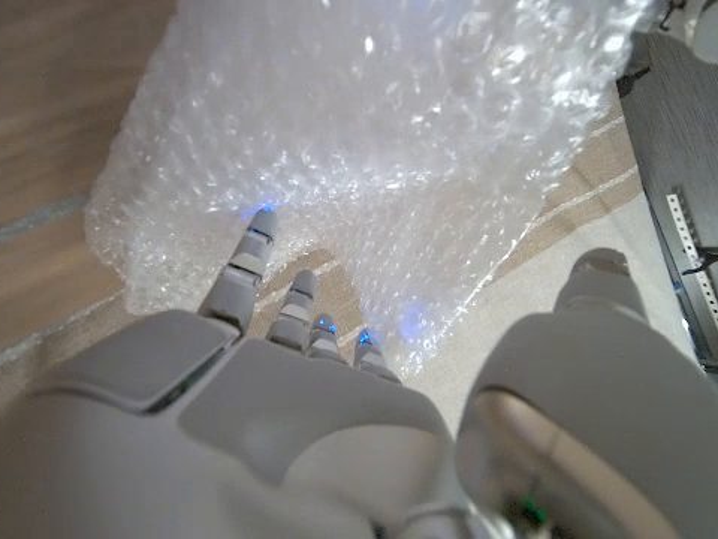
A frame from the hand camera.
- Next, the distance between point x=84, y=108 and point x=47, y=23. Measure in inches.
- About 1.6 inches apart.
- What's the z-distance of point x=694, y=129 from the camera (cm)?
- Point x=694, y=129 sits about 146.6 centimetres away.
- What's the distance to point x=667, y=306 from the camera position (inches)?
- Around 30.8 inches.
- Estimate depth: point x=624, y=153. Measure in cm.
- Roughly 76.2 centimetres from the viewpoint.
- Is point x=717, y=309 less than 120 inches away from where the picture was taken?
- yes
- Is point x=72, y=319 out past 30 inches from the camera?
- no
